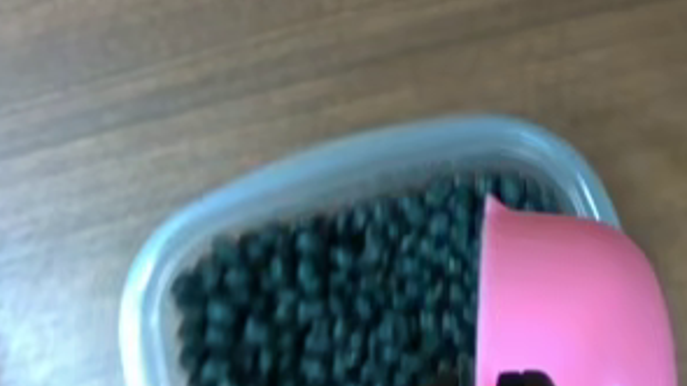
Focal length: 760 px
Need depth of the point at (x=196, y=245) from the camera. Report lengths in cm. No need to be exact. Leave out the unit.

26

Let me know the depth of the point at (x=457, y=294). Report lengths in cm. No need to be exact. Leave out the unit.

28

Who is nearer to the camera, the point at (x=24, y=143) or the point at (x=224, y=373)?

point at (x=224, y=373)

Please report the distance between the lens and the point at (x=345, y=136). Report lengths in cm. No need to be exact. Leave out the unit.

32

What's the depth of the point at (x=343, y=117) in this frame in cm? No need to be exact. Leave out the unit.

33

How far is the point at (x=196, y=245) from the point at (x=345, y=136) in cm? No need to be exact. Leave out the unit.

9

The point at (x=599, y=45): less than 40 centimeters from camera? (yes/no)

yes

